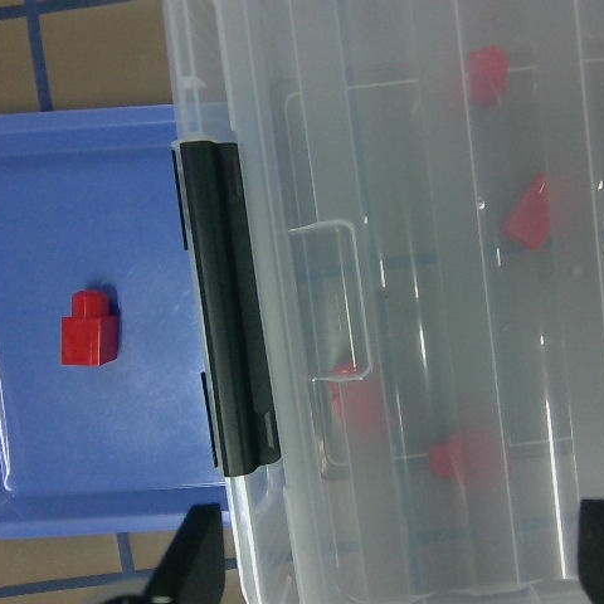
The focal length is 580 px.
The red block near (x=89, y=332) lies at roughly 17.7 in from the camera.
